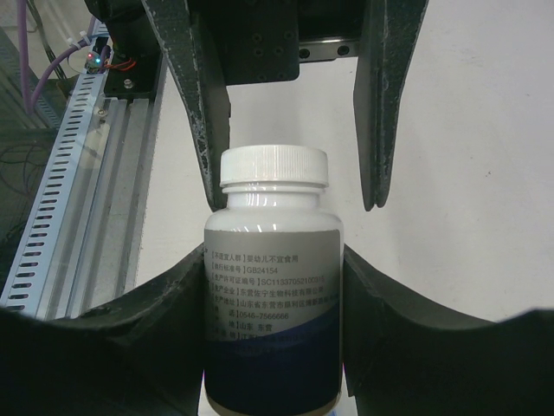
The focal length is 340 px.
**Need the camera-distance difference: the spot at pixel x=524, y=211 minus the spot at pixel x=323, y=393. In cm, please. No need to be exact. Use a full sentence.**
The front-to-back separation from the spot at pixel x=323, y=393 back to the spot at pixel x=524, y=211 is 28 centimeters.

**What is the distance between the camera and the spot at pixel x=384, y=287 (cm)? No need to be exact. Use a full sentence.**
The image puts the spot at pixel x=384, y=287 at a depth of 10 centimeters.

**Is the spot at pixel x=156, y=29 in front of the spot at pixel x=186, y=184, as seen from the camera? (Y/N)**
Y

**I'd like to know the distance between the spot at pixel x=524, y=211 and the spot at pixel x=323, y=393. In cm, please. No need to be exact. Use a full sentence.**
distance from the spot at pixel x=524, y=211 to the spot at pixel x=323, y=393 is roughly 39 centimeters

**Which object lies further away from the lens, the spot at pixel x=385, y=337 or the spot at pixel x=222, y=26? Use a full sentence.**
Looking at the spot at pixel x=385, y=337 and the spot at pixel x=222, y=26, the one further back is the spot at pixel x=222, y=26.

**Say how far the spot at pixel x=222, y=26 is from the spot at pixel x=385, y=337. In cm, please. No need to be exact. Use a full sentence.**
The spot at pixel x=385, y=337 lies at a distance from the spot at pixel x=222, y=26 of about 14 centimeters.

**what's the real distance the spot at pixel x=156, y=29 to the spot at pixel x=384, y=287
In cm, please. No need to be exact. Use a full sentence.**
Taking depth into account, the spot at pixel x=156, y=29 and the spot at pixel x=384, y=287 are 12 centimeters apart.

